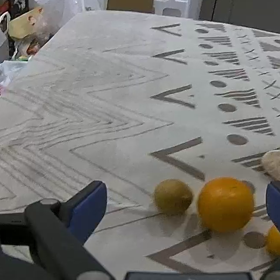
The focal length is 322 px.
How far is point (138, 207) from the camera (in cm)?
21.0
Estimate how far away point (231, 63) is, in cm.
39.8
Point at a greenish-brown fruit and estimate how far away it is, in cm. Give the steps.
Pixel: (173, 196)
Endpoints: (153, 197), (193, 197)
Span in pixels = 193 - 153 = 40 px
Physical span ≈ 2.7 cm
Distance from the camera = focal length * physical span / span in pixels = 322 * 2.7 / 40 = 21.7 cm
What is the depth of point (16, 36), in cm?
141.0
